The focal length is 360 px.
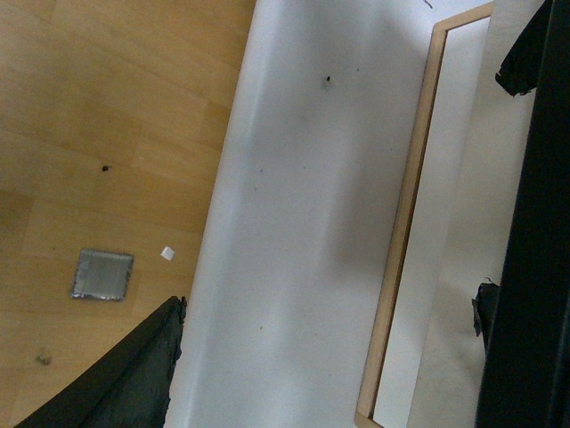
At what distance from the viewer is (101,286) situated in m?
0.890

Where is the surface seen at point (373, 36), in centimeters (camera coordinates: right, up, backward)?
(6.7, 13.7, -26.6)

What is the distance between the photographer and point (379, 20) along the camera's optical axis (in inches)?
10.55

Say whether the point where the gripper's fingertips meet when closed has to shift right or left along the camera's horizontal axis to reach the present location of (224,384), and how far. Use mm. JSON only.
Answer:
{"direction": "left", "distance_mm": 44}

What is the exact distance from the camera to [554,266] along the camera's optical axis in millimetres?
65

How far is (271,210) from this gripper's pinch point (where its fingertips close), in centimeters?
12.9

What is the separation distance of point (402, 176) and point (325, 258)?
0.102 metres

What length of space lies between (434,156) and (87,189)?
2.662 feet

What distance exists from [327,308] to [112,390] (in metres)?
0.201

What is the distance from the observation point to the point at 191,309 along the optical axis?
0.206m

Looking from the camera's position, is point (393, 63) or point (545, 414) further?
point (393, 63)

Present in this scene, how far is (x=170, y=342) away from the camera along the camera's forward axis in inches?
3.55

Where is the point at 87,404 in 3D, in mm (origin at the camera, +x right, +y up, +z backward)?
(-36, -34, -64)

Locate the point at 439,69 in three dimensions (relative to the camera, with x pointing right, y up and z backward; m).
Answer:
(0.125, 0.121, -0.286)

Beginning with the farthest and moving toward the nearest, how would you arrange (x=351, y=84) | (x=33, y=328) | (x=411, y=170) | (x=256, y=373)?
(x=33, y=328) > (x=411, y=170) > (x=351, y=84) > (x=256, y=373)

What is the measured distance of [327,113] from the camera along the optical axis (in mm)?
245

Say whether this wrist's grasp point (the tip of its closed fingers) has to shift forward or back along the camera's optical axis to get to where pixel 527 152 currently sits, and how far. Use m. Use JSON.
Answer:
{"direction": "back", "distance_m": 0.030}

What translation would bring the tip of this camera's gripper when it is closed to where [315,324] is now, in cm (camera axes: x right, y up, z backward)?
(1.4, -5.2, -14.9)

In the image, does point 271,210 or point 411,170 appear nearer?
point 271,210

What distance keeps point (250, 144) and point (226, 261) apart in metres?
0.071

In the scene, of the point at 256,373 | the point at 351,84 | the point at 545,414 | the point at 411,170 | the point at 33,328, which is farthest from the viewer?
the point at 33,328

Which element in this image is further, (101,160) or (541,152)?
(101,160)

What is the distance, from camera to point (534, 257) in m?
0.067

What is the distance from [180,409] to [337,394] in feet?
0.396

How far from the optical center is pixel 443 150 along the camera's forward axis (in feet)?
0.877

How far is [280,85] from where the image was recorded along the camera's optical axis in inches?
8.76

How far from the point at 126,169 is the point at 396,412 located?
83.0 centimetres
